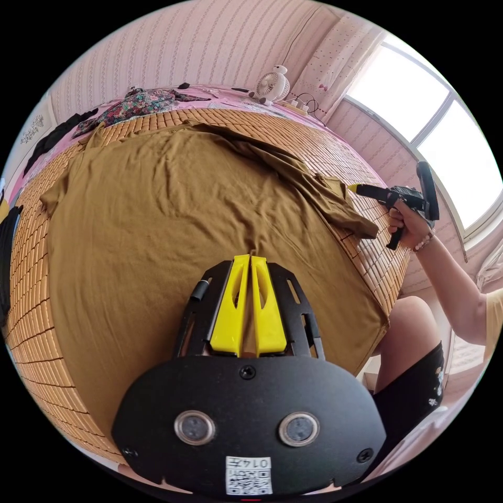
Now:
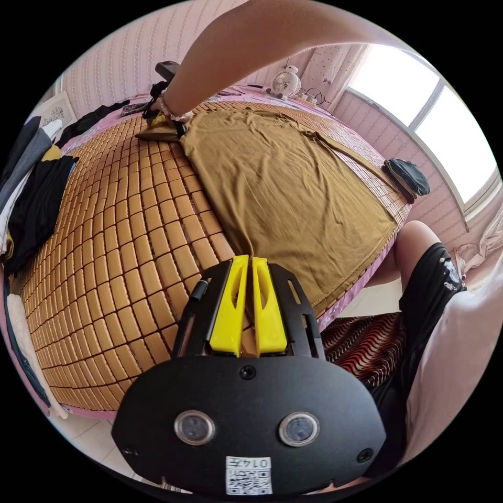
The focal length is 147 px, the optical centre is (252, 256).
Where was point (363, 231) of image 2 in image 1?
hidden
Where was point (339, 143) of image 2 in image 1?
[325, 165]
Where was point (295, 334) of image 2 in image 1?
on the gripper
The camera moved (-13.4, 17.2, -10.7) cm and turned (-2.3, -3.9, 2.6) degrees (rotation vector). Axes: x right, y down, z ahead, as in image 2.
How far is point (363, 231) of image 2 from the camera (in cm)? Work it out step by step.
Same point in image 1: hidden, so can't triangulate
Depth ~ 23.5 cm
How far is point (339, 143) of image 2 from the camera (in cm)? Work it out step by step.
Same point in image 1: (325, 165)
Lens distortion: too large to triangulate
Depth ~ 43.2 cm
